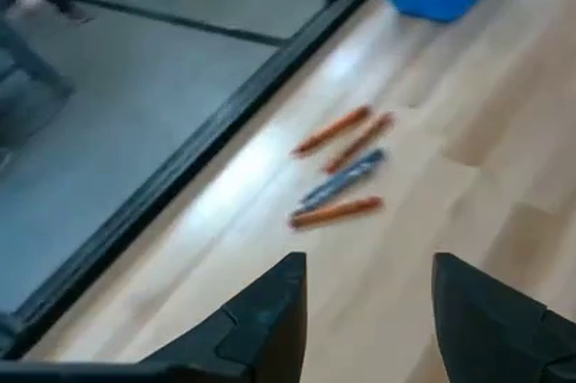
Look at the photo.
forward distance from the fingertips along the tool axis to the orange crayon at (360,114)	39 cm
